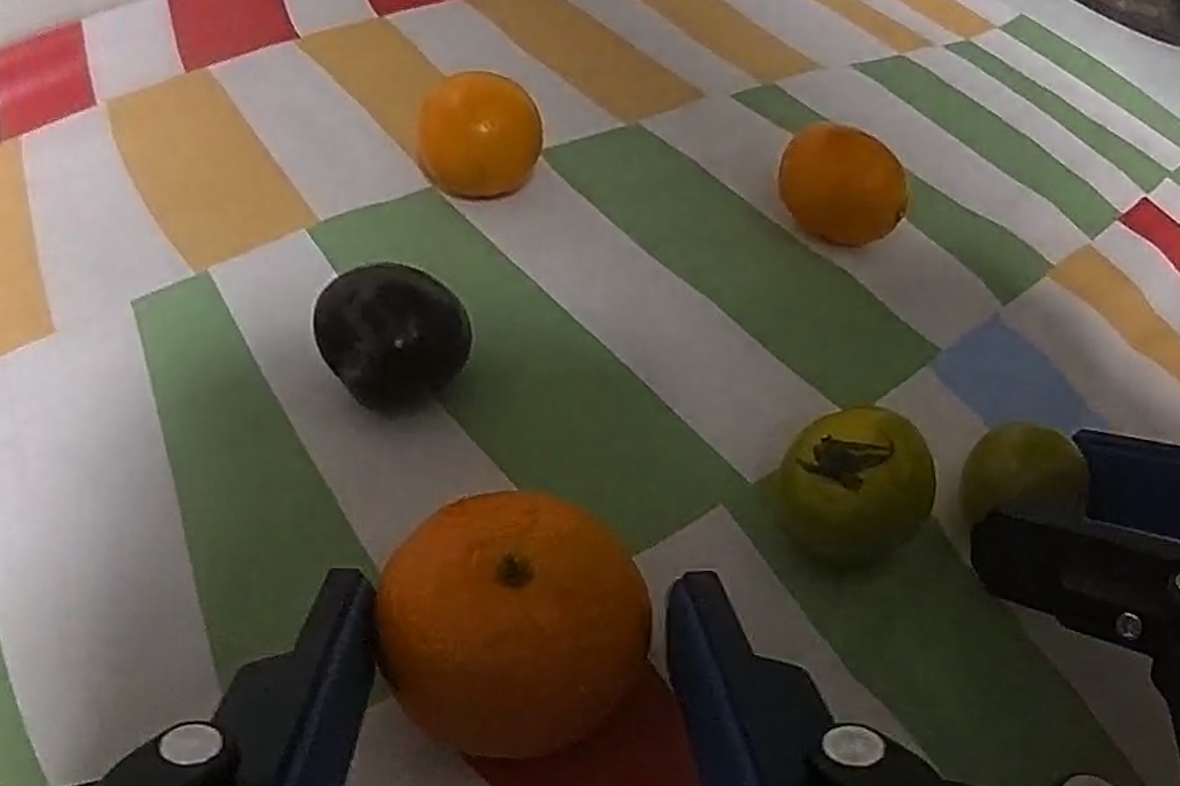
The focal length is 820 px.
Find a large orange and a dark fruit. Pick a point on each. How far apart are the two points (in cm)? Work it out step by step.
Large orange: pixel (511, 611), depth ≈ 10.1 cm
Dark fruit: pixel (392, 328), depth ≈ 14.9 cm
Gap in the image plane ≈ 4.5 cm
Depth gap = 14.9 - 10.1 = 4.8 cm
Straight-line distance = sqrt(gap in the image plane^2 + depth gap^2) = sqrt(4.5^2 + 4.8^2) = 6.6 cm
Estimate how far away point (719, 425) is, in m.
0.164
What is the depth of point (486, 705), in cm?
10.1
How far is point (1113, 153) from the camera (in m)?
0.266
